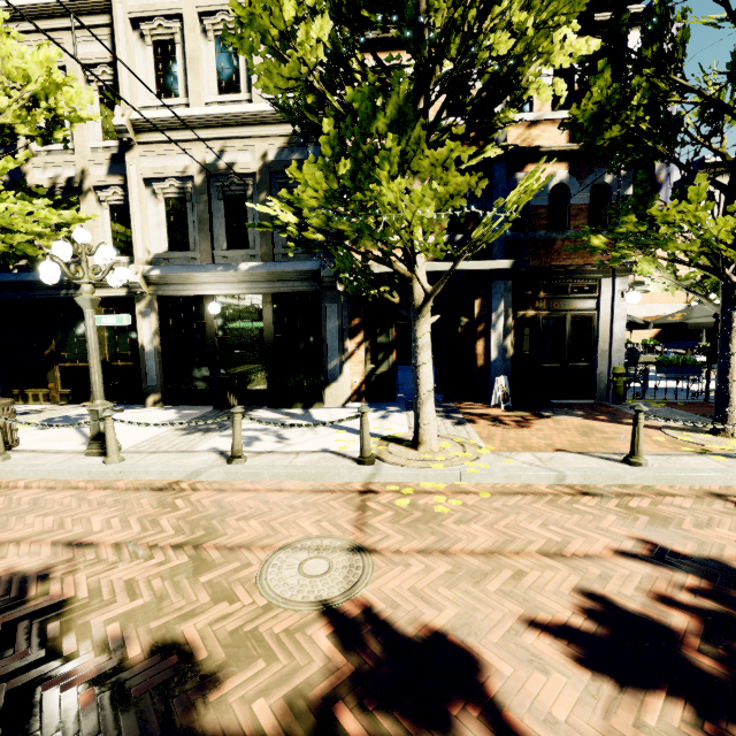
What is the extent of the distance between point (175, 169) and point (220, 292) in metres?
3.25

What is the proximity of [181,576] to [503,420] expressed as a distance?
6.63 metres

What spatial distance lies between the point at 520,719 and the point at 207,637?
2.08m

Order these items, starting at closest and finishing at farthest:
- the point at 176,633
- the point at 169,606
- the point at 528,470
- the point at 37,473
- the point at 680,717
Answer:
the point at 680,717, the point at 176,633, the point at 169,606, the point at 528,470, the point at 37,473

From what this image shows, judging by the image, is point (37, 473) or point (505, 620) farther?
point (37, 473)

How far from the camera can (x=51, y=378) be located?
34.9ft

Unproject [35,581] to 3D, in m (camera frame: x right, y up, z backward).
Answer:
(-2.96, -1.89, -3.27)

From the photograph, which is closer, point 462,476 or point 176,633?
point 176,633

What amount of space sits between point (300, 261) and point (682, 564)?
8684mm

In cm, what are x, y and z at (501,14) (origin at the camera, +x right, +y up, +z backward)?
(150, 396, -412)

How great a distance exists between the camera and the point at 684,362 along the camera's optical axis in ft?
29.9

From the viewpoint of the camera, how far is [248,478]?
17.6 feet

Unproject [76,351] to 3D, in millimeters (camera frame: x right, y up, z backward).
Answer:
(-8355, 478, -10547)

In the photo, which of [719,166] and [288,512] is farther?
[719,166]

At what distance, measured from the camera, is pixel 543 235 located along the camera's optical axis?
9.22 metres

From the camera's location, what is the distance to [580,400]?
973cm

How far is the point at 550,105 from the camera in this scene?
8.96m

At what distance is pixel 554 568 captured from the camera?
10.8 feet

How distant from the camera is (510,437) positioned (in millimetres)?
6766

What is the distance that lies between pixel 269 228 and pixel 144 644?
4.86 meters

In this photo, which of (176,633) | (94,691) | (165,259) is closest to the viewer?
(94,691)

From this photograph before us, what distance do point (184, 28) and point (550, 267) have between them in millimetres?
10685

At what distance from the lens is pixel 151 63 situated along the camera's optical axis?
30.3ft
